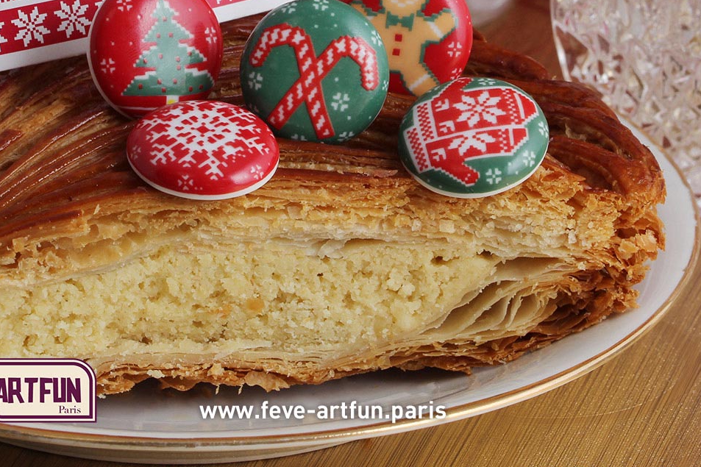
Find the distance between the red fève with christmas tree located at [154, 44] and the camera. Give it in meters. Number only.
0.312
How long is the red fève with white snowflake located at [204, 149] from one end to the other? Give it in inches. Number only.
1.0
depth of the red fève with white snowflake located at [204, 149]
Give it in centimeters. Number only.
29.1
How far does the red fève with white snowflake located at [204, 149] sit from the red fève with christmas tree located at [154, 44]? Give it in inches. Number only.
1.1
